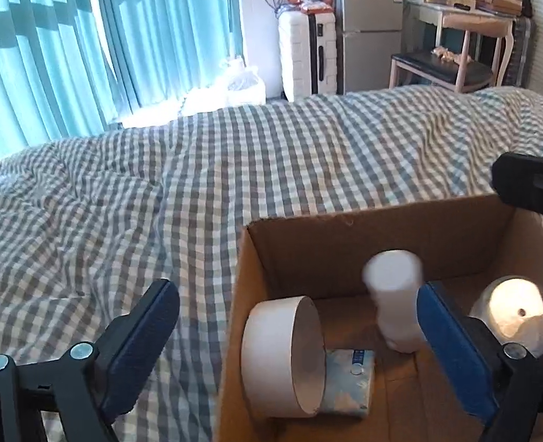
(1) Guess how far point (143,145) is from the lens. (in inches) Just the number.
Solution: 19.6
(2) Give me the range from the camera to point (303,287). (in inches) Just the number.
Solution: 10.8
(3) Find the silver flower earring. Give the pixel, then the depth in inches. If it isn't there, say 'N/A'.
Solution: N/A
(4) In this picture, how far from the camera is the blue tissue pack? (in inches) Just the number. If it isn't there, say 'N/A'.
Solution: 8.5
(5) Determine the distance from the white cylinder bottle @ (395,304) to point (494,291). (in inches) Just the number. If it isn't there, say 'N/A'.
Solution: 2.7
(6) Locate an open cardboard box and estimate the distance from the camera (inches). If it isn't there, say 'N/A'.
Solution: (363,216), 8.6 inches
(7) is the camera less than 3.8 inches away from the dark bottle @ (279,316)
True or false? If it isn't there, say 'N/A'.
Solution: N/A
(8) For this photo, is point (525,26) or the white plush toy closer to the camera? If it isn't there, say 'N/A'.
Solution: N/A
